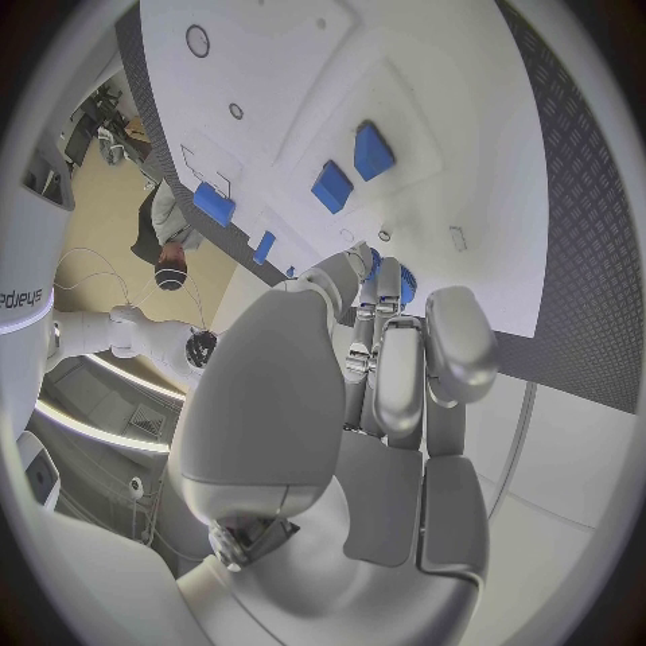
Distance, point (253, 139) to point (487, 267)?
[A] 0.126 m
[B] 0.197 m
[B]
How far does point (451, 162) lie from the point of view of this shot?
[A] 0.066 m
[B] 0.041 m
[A]
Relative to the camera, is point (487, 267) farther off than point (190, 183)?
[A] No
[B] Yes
[A]
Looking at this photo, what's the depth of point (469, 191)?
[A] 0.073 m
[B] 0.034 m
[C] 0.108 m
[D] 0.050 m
[A]
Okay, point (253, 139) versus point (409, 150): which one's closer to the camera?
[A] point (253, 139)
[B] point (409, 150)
[B]
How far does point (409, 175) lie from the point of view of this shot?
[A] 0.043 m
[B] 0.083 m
[B]
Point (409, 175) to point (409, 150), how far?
0.013 m
